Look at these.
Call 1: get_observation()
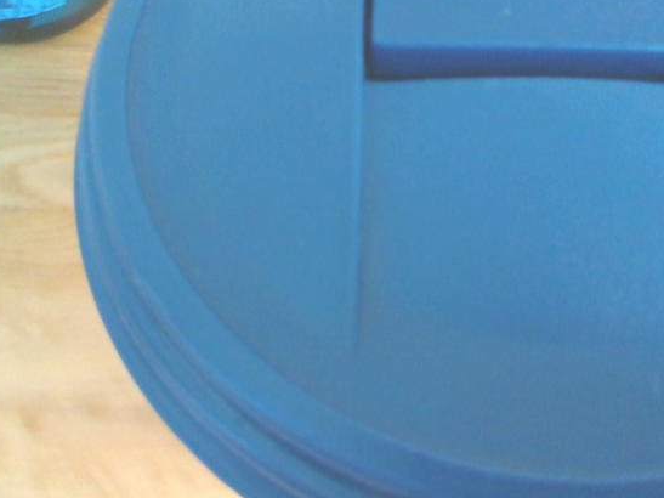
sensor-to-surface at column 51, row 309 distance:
14 in
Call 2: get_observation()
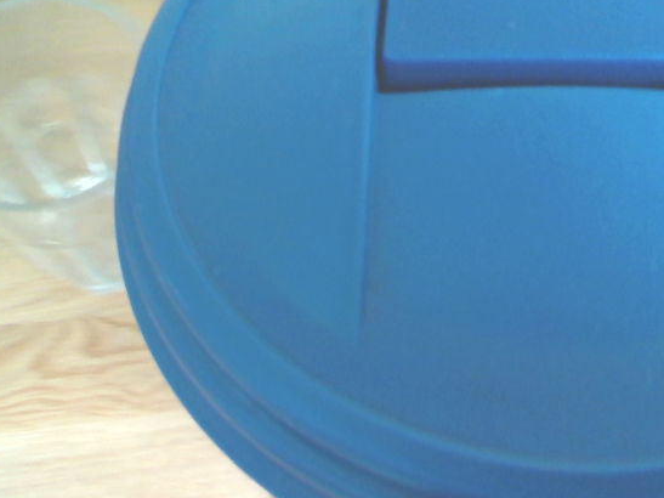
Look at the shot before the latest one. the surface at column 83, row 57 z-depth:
16 in
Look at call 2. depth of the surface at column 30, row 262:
15 in
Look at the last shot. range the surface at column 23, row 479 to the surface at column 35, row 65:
9 in
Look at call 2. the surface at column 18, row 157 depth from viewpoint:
16 in
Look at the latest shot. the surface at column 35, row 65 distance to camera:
16 in
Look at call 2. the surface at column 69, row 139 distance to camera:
16 in
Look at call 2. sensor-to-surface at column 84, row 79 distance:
16 in
